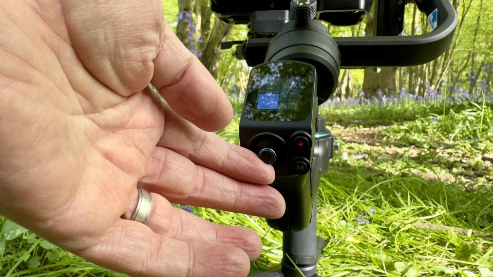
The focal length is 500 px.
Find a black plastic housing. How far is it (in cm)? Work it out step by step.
Location: (285, 159)
Edges: (278, 62), (296, 230)
Apparent size = sqrt((296 - 278)^2 + (230 - 62)^2) = 169 px
True size: about 10.7 cm
Depth = focal length * true size / apparent size = 500 * 10.7 / 169 = 31.7 cm
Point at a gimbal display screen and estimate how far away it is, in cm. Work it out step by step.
Location: (280, 92)
Edges: (243, 107), (315, 78)
Apparent size = sqrt((315 - 243)^2 + (107 - 78)^2) = 78 px
True size: about 5.0 cm
Depth = focal length * true size / apparent size = 500 * 5.0 / 78 = 32.1 cm
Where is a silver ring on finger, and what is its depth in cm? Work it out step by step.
Location: (142, 206)
Edges: (139, 221), (145, 190)
Apparent size = sqrt((145 - 139)^2 + (221 - 190)^2) = 32 px
True size: about 2.1 cm
Depth = focal length * true size / apparent size = 500 * 2.1 / 32 = 32.8 cm
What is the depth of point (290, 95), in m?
0.324
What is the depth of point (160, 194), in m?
0.346
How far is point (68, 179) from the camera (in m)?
0.265
